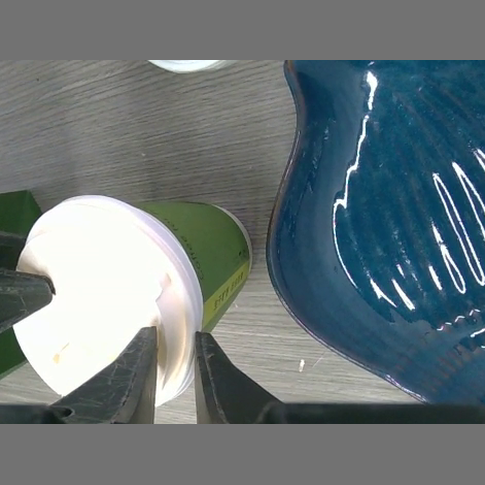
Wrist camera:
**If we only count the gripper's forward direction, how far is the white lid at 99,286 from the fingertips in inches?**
0.6 in.

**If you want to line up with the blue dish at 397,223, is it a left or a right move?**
Right.

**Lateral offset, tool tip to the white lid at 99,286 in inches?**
Left by 1.1 in.

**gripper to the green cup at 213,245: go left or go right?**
Right.

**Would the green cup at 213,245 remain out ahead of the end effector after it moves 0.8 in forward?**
Yes.

